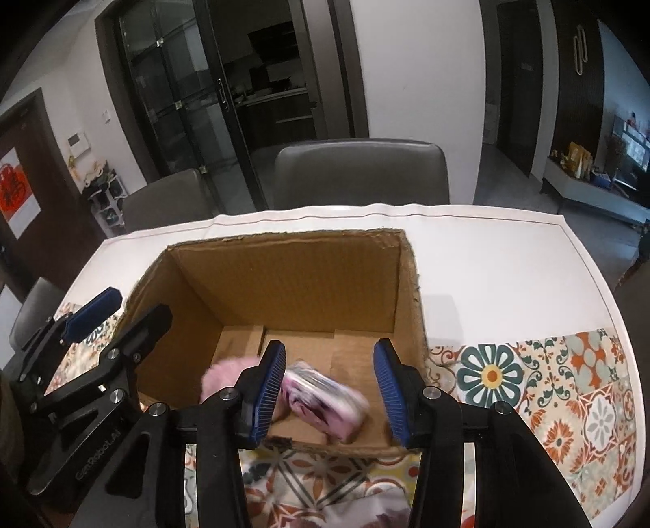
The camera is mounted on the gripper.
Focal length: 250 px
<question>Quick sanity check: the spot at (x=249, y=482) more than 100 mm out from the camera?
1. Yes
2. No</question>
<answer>1</answer>
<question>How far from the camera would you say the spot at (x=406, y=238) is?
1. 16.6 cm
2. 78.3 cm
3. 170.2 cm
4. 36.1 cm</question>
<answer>1</answer>
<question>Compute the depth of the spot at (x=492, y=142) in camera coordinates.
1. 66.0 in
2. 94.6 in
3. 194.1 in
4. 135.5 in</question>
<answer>2</answer>
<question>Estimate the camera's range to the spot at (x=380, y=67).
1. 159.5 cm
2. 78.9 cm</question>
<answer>2</answer>
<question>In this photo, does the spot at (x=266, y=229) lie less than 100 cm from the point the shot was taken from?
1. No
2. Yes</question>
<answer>2</answer>
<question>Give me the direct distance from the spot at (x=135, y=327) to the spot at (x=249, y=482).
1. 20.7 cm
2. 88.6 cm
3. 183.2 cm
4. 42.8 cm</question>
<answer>1</answer>
